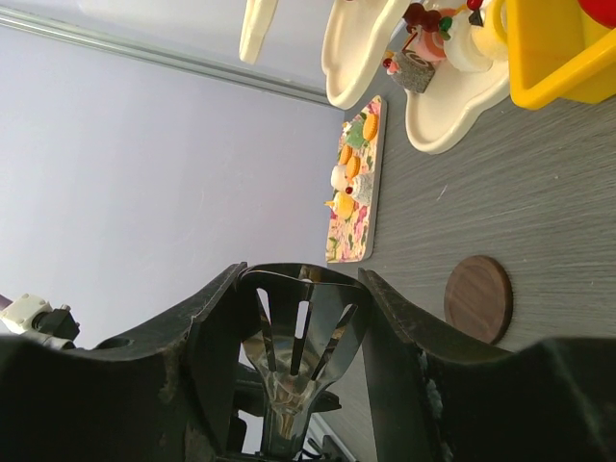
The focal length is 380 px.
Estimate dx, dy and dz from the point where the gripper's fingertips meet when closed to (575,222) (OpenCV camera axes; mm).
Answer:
(199, -24, 126)

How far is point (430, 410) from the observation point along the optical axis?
6.2 centimetres

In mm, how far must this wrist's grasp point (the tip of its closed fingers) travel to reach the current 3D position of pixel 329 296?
23

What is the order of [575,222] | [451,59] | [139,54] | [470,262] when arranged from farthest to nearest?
[139,54]
[451,59]
[470,262]
[575,222]

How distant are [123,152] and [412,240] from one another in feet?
2.189

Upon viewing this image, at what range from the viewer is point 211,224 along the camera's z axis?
864 mm

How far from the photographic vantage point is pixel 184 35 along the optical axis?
2.645 feet

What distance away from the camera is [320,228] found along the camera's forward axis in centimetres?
92.9

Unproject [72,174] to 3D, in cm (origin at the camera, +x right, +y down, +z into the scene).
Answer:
(-50.7, -12.0, 80.0)

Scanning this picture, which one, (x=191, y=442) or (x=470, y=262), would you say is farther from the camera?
(x=470, y=262)

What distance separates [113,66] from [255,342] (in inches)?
36.28

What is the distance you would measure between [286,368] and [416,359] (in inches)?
3.16

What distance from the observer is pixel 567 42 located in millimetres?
278

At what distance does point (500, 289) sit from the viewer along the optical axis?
1.071ft

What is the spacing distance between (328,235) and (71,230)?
0.548 meters

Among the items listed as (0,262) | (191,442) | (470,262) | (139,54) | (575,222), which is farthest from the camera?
(139,54)

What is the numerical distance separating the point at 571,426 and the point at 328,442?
2.321 ft

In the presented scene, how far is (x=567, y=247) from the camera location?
0.278 metres

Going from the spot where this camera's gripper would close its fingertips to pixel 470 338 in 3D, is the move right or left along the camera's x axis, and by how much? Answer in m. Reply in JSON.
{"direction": "right", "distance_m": 0.037}

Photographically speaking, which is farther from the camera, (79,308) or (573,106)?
(79,308)

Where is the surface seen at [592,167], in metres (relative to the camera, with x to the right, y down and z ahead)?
(0.204, -0.045, 0.269)

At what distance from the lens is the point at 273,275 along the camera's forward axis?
0.423ft

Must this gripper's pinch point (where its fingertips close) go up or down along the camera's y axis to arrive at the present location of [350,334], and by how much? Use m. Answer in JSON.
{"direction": "down", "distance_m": 0.019}

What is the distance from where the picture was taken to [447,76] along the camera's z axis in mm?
470

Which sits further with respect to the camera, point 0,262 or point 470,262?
point 0,262

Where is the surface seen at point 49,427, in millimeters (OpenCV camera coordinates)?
(-29, 22, 42)

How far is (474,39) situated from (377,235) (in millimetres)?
318
